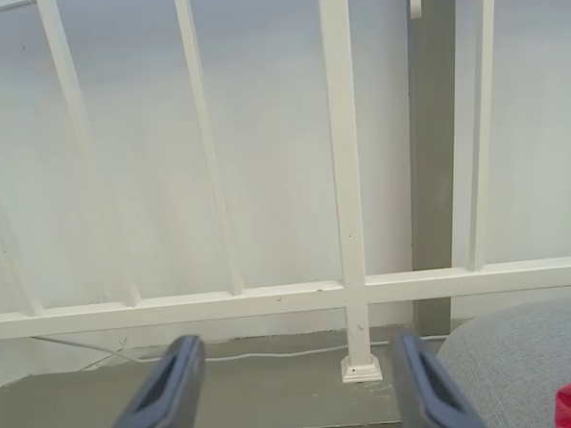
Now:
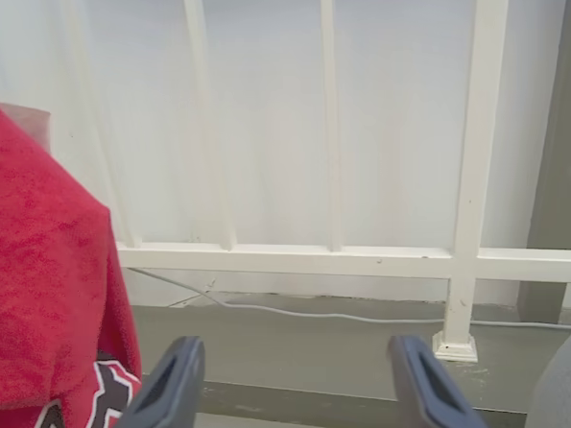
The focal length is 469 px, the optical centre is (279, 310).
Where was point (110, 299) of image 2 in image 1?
moved
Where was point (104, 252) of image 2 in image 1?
moved
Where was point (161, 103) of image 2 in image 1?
[50, 170]
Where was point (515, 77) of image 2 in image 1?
[376, 123]
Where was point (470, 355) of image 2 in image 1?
[375, 374]
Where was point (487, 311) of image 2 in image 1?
[386, 331]
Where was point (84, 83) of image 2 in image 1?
out of view
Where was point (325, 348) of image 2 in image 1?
[241, 388]
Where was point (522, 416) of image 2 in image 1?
hidden
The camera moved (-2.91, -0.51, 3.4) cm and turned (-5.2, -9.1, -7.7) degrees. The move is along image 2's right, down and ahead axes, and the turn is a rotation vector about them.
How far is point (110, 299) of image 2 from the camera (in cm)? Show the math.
Same point in image 1: it moved, so can't triangulate
Estimated depth ≈ 21.7 cm
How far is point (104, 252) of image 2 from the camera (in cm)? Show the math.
Same point in image 1: it moved, so can't triangulate
Estimated depth ≈ 20.1 cm
